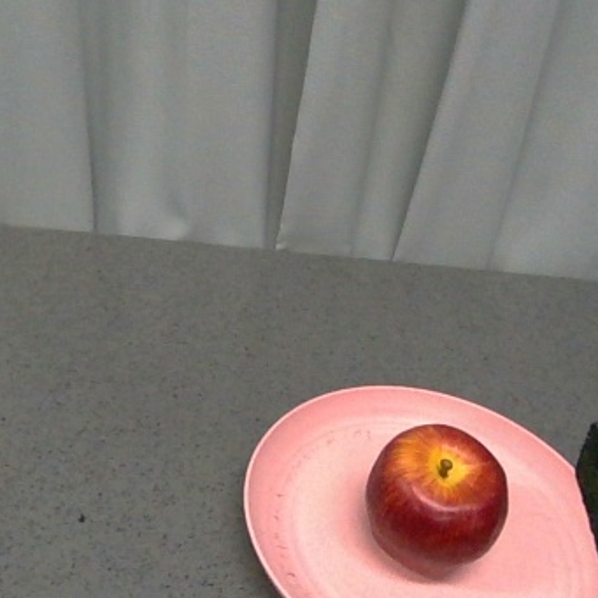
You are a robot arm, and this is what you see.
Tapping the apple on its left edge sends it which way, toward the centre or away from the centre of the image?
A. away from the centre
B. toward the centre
A
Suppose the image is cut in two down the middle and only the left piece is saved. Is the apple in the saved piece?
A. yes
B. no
B
